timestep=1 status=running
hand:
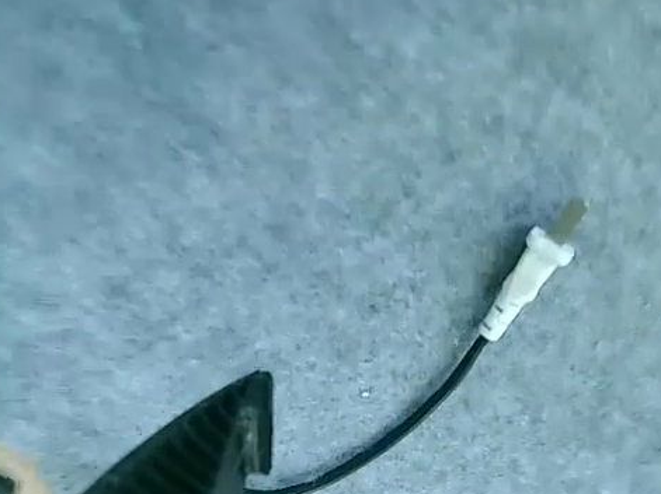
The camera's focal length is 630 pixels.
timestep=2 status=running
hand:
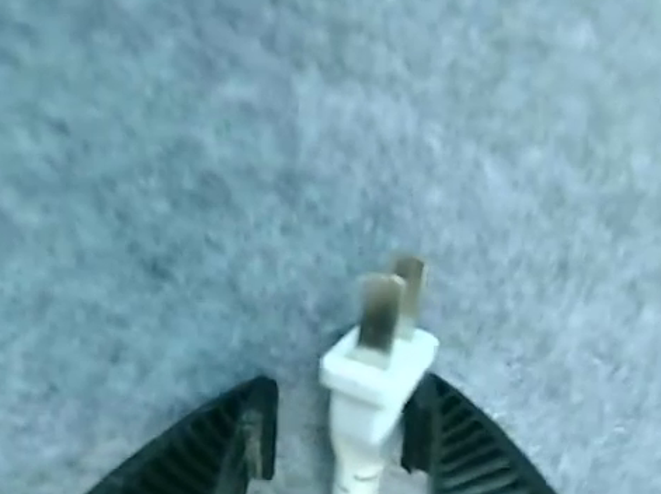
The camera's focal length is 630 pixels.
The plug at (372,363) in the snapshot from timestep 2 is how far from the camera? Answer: ~4.3 inches
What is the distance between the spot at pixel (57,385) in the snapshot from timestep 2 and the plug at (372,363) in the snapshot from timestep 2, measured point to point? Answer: ~2.2 inches
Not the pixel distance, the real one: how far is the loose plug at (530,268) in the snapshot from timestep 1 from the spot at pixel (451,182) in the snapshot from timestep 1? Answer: ~1.5 inches
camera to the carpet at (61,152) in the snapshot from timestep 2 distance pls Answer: ~4.2 inches
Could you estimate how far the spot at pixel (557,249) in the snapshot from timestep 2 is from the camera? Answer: ~5.1 inches
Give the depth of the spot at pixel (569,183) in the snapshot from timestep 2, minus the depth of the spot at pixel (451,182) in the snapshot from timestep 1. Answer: -3.3 inches
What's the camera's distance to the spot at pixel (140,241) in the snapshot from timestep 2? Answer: ~4.4 inches
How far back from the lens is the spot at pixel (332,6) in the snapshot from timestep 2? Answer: ~4.3 inches
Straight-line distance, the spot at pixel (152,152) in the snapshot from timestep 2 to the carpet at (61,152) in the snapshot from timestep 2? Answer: ~0.6 inches
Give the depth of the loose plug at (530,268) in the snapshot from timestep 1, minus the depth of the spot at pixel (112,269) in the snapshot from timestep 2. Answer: 3.9 inches
